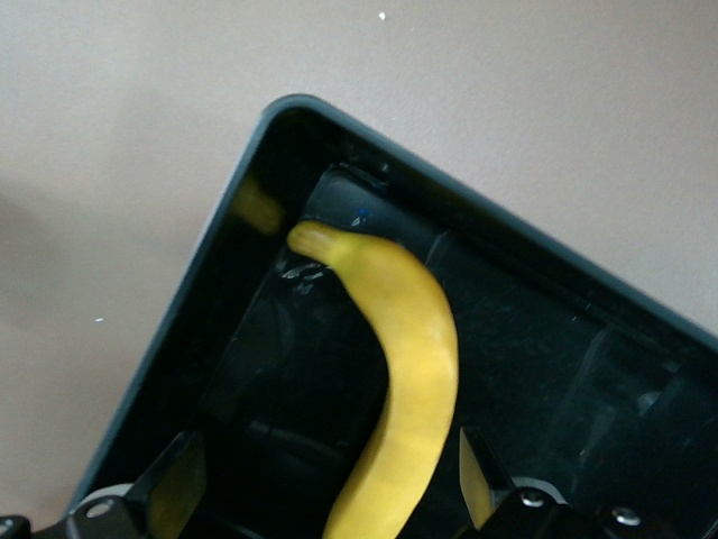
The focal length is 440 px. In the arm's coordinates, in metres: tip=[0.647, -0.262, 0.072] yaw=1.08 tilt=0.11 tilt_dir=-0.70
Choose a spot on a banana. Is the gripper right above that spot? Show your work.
Banana: at (402, 371)
Where the gripper would land: (347, 357)
Offset right in the picture: about 0.028 m
Offset up in the picture: about 0.007 m (measured in the arm's xy plane; from this camera angle, the point appears below the landing spot)
Picture right, in the arm's axes = (cos(yaw), sin(yaw)) = (cos(1.08), sin(1.08)) = (0.471, 0.882)
Picture up, in the arm's axes = (-sin(yaw), cos(yaw)) = (-0.882, 0.471)
Move = offset right * picture right + offset up * picture up = 0.028 * (0.471, 0.882) + 0.007 * (-0.882, 0.471) = (0.007, 0.028) m
New position = tip + move = (0.647, -0.262) + (0.007, 0.028) = (0.654, -0.234) m
Length of the move = sqrt(0.007^2 + 0.028^2) = 0.029 m
Lined up (within 0.02 m)? 0.029 >= 0.02, so no
